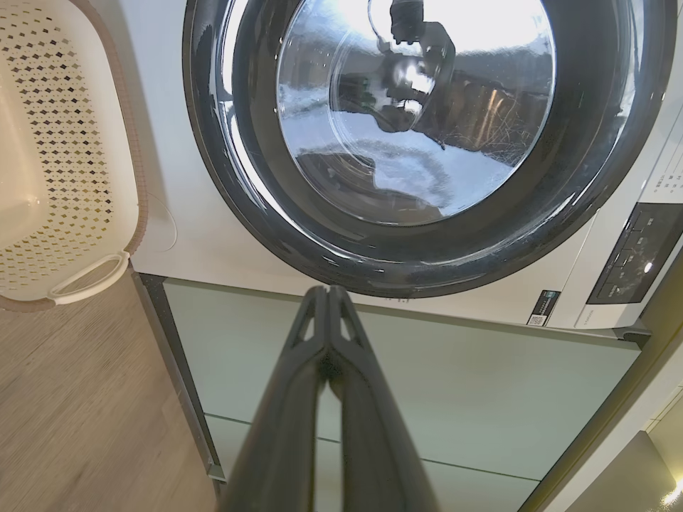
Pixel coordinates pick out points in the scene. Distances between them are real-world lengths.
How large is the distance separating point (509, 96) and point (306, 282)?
36.3cm

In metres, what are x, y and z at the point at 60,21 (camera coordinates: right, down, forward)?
(-0.286, -0.239, 0.327)

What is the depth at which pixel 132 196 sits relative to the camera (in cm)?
44.3

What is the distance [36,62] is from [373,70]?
0.383m

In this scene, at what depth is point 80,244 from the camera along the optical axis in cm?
41.8

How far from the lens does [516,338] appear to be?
1.757ft

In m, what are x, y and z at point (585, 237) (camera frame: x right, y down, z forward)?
(0.298, -0.022, 0.434)

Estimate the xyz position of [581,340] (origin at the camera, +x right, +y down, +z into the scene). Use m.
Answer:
(0.348, 0.124, 0.516)

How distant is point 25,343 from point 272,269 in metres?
0.347

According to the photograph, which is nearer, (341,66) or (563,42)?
(563,42)

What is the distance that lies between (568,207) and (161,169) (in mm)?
512

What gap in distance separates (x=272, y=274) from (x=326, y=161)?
206mm

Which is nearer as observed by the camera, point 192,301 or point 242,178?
point 242,178

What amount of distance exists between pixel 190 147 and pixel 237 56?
146 mm

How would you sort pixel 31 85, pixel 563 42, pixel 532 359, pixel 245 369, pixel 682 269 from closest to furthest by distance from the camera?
pixel 563 42, pixel 31 85, pixel 682 269, pixel 532 359, pixel 245 369

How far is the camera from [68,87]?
1.264ft

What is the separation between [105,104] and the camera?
39.5 cm

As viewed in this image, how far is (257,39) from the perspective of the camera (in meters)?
0.362

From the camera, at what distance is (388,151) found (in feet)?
1.426

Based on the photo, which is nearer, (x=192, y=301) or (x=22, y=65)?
(x=22, y=65)

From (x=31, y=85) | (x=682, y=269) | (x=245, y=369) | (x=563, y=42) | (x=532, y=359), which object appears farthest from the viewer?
(x=245, y=369)

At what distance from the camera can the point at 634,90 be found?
0.317 meters

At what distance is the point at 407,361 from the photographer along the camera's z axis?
61.0 centimetres
